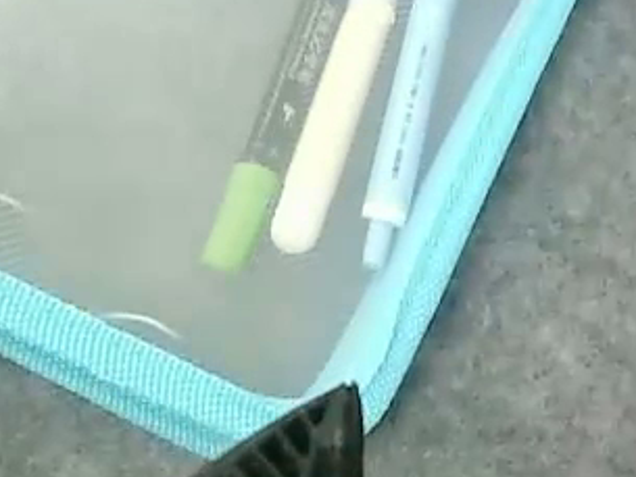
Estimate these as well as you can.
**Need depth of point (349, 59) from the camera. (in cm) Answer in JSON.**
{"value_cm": 26.3}

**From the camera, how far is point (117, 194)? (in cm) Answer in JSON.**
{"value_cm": 24.3}

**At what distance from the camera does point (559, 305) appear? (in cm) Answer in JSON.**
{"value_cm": 23.8}

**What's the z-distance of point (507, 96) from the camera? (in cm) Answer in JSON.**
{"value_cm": 24.9}

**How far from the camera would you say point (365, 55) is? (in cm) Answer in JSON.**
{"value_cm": 26.3}

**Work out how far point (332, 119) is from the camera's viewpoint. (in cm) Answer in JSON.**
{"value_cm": 25.5}

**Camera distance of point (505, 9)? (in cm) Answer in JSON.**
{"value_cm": 27.1}

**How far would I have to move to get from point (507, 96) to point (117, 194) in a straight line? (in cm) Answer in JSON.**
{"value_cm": 10.4}

